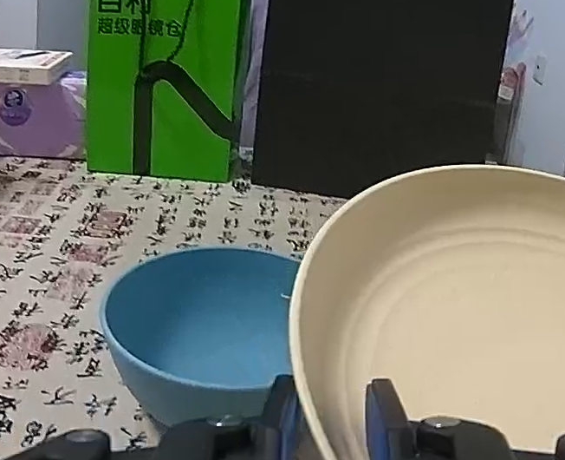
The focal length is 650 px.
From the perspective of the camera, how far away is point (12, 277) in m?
0.54

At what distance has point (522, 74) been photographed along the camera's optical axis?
2.22 metres

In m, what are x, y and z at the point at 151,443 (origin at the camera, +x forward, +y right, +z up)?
(0.378, -0.082, -0.130)

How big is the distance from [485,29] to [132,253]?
429mm

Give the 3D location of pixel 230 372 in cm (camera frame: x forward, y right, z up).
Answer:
(42.9, -3.5, -9.5)

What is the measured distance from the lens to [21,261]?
0.56 meters

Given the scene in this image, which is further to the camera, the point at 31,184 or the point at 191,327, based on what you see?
the point at 31,184

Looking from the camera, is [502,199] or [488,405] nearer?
[488,405]

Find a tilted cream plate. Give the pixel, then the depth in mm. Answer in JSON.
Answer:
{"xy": [531, 342], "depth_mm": 212}

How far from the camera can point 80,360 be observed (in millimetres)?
444

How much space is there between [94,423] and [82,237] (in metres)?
0.27

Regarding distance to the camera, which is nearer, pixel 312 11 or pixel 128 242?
pixel 128 242

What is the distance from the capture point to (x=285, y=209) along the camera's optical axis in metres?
0.71

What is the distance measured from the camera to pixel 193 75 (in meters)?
0.72

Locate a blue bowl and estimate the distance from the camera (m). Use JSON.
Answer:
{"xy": [201, 325], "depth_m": 0.448}

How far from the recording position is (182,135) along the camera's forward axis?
2.464 feet

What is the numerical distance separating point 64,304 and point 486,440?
46.2cm

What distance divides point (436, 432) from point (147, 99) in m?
0.69

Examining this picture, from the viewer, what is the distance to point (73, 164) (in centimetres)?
78.7
